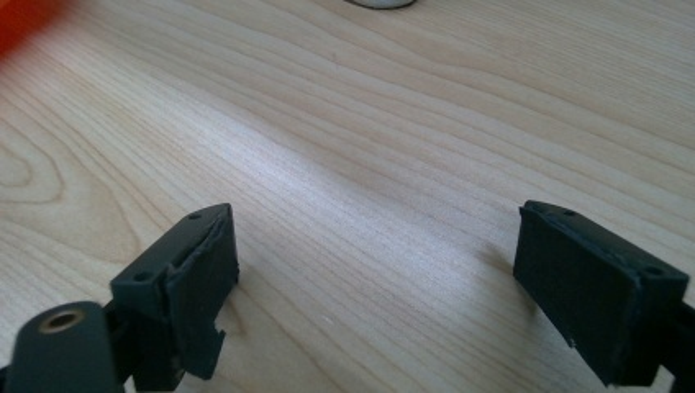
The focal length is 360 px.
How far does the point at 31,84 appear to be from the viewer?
0.14 metres

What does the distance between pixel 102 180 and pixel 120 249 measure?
2.8 cm

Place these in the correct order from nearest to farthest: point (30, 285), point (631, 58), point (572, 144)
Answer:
1. point (30, 285)
2. point (572, 144)
3. point (631, 58)

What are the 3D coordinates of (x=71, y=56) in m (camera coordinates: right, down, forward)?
(-0.115, -0.058, 0.147)

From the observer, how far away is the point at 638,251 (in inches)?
2.49

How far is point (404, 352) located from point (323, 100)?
9.1cm

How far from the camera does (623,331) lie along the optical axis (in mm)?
60

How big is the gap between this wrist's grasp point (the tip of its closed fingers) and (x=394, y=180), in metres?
0.01

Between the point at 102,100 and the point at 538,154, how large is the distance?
0.16 m

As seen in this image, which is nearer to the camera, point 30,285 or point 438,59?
point 30,285

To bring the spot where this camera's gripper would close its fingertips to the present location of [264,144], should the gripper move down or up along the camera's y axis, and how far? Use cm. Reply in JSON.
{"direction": "up", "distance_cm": 2.5}

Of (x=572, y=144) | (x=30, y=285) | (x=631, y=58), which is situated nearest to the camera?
(x=30, y=285)

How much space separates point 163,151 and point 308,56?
2.67 inches

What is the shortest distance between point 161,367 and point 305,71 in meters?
0.12

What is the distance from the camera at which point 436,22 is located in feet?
0.51

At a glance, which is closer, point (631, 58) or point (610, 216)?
point (610, 216)

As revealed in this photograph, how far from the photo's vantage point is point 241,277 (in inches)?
4.08

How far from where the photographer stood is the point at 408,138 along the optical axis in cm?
12.7

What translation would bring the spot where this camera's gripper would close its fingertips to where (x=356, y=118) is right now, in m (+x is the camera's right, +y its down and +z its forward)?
(-0.005, -0.035, 0.018)

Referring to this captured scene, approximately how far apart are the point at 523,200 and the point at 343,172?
0.06 m

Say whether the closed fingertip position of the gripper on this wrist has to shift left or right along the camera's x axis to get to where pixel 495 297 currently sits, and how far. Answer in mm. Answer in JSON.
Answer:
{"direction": "right", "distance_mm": 33}

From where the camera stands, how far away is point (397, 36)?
152 millimetres

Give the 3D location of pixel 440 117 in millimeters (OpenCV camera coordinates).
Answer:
(34, -29, 131)

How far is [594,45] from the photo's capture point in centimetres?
14.9

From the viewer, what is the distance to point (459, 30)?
15.4 cm

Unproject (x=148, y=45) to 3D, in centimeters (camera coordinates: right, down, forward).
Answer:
(-8.4, -6.4, 15.0)

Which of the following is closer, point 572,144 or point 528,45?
point 572,144
